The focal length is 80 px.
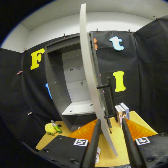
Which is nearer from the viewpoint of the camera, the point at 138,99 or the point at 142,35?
the point at 142,35

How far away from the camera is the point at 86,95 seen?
798 millimetres

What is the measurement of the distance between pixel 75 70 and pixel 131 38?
84.9 centimetres

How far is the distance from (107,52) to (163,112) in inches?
40.35

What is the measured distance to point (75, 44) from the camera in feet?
1.58

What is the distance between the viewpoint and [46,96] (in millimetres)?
967

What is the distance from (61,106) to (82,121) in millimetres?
292

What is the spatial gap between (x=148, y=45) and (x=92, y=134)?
988 millimetres

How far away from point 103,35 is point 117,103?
97.3 cm

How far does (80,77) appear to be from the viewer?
77.7cm

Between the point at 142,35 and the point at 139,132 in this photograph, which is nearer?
the point at 139,132

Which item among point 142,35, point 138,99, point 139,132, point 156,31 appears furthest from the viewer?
point 138,99

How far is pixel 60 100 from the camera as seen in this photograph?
61.9 cm

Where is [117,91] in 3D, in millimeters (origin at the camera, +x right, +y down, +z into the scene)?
(388, 99, 879)

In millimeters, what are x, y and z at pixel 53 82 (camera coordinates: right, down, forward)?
(-225, -14, 567)

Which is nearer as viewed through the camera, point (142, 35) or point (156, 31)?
point (156, 31)

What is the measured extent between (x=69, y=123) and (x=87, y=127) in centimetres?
60.4

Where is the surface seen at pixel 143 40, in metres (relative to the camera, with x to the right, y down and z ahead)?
(0.619, -0.601, 0.620)

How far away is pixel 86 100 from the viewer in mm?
789

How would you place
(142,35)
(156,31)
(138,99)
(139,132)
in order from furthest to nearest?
(138,99) > (142,35) > (156,31) > (139,132)

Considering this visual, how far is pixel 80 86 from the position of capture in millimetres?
796

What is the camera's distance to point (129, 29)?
0.75 meters

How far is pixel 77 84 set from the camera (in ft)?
2.62
